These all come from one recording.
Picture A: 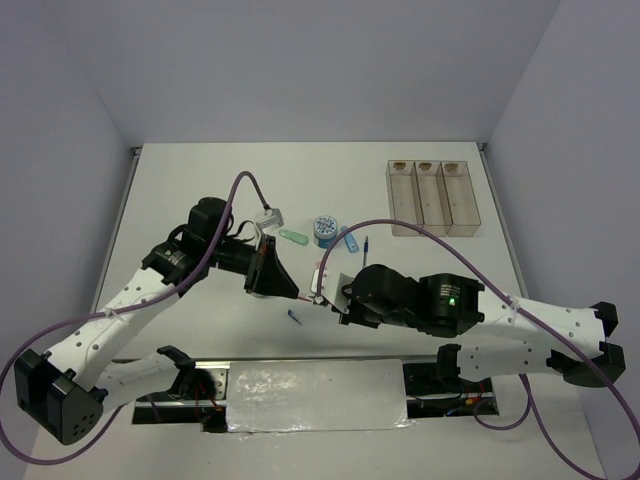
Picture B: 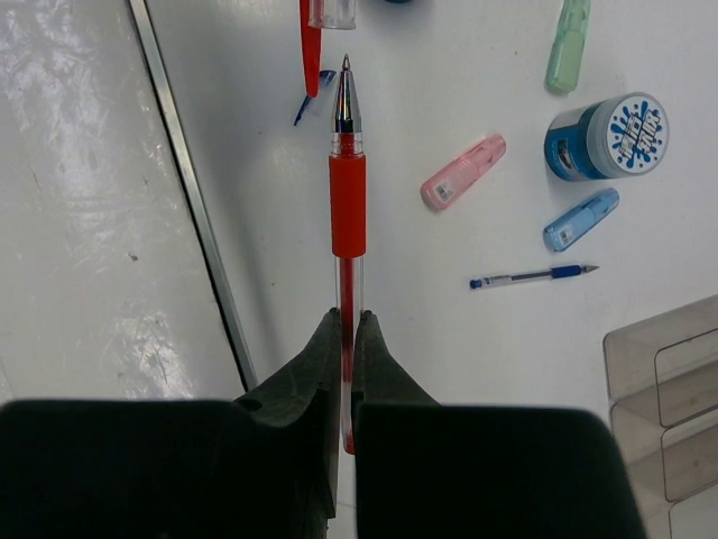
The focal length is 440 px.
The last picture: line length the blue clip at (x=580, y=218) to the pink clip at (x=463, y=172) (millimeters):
125
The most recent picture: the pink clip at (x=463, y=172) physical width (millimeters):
26
